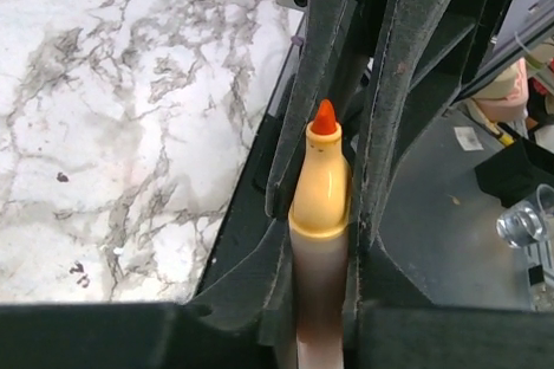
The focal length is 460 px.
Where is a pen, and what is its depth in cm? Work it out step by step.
Pixel: (320, 199)
Edges: (292, 248), (346, 251)
Size in the image = √((346 - 292)² + (251 - 248)²) = 54 px
True size ≈ 1.2 cm
Depth = focal length × true size / size in the image = 460 × 1.2 / 54 = 10.2 cm
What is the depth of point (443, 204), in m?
0.717
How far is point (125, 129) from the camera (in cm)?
44.1
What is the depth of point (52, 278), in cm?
34.4
